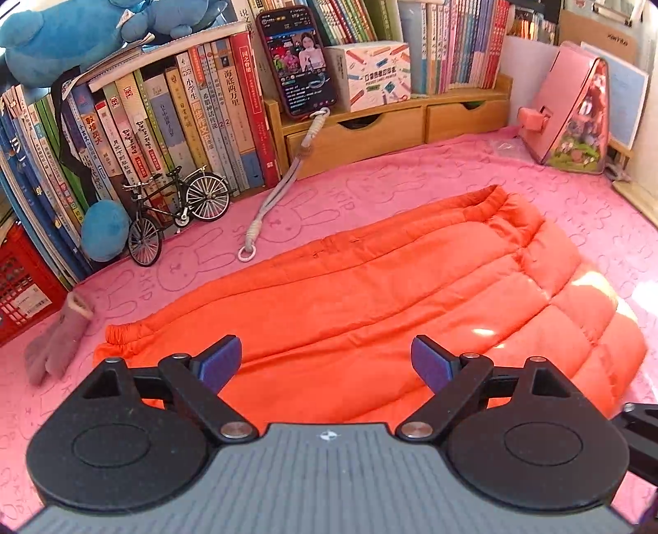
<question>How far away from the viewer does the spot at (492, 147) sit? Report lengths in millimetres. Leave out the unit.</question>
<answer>475</answer>
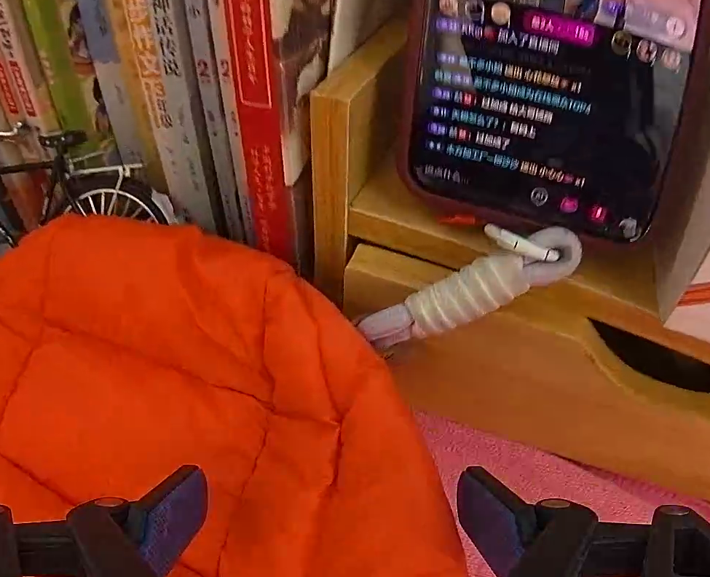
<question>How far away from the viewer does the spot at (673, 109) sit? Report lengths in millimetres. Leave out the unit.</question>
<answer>106</answer>
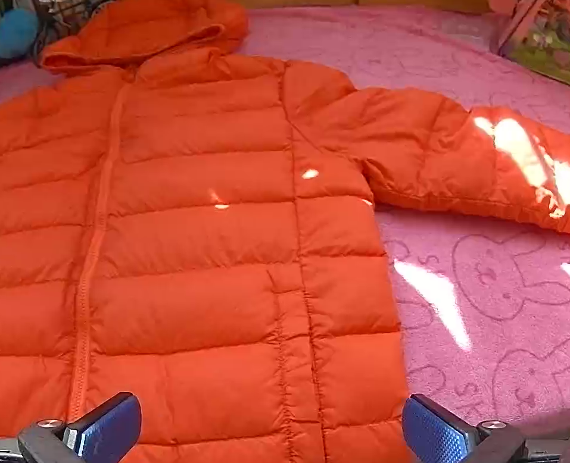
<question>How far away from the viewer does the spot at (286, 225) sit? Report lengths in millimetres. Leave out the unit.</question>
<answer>319</answer>
